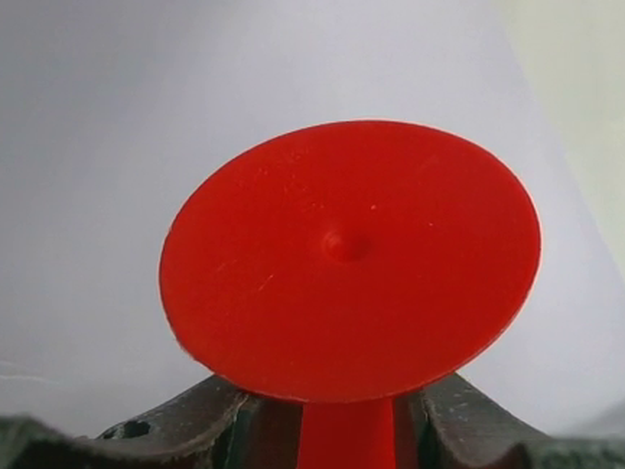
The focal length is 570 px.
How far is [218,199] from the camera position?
0.12m

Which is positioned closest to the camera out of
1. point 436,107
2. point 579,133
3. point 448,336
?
point 448,336

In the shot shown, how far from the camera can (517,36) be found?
72.1 cm

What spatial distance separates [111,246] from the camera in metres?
0.60

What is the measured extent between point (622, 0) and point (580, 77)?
0.418 feet

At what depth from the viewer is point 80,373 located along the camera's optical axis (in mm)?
590

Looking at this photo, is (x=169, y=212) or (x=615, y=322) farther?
(x=615, y=322)

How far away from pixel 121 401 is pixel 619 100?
735mm

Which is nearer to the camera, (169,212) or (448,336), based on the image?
(448,336)

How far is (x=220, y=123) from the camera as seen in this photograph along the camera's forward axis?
0.62 metres

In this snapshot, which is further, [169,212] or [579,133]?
[579,133]

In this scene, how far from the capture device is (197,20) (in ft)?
2.04

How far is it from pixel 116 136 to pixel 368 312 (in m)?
0.56

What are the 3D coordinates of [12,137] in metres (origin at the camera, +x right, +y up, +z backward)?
(-0.295, 0.095, -0.594)

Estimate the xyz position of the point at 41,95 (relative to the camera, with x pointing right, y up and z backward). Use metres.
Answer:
(-0.269, 0.137, -0.598)

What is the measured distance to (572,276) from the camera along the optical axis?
2.366 feet

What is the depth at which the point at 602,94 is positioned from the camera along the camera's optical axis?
0.75 metres

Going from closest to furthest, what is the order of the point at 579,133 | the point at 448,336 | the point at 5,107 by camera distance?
1. the point at 448,336
2. the point at 5,107
3. the point at 579,133

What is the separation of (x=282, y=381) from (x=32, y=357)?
58.1cm

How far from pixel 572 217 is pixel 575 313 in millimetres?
130

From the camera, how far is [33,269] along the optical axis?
1.935 feet

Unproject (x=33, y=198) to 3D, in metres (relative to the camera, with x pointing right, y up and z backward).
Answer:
(-0.275, 0.035, -0.593)

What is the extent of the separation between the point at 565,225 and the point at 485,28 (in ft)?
0.89
